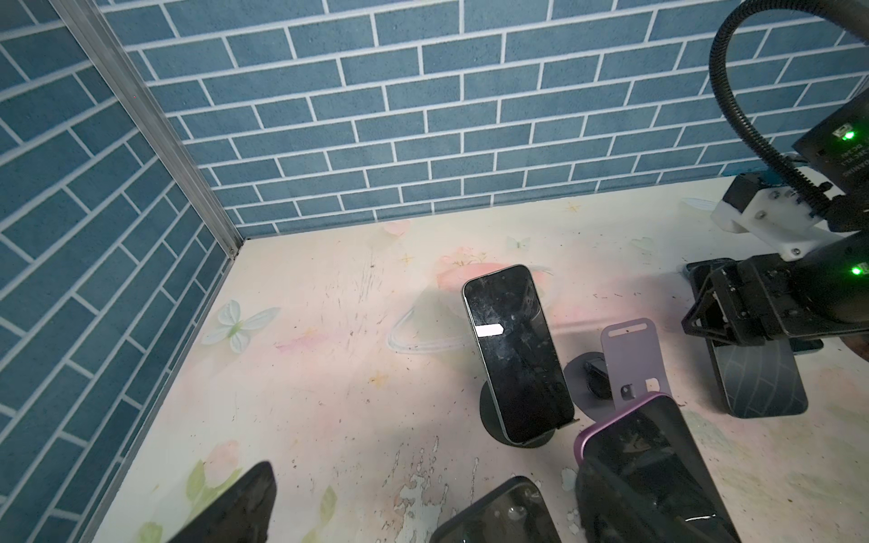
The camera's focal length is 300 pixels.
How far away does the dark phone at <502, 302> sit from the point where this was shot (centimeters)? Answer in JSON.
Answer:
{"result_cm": 29.0}
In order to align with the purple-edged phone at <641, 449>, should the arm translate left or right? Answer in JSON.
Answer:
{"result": "right"}
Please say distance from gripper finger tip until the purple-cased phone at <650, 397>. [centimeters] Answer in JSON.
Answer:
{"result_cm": 17.0}
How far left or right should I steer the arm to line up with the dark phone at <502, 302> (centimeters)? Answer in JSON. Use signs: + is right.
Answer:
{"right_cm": 7.9}
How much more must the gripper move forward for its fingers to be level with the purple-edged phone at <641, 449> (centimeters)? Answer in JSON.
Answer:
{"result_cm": 6.2}
